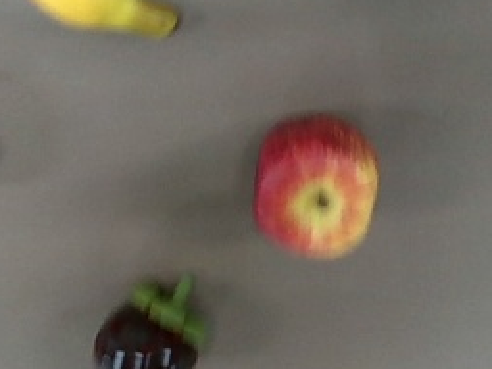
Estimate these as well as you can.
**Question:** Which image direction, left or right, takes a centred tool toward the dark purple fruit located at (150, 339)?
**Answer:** Left.

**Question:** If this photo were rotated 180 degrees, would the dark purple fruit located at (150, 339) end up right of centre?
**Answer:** Yes.

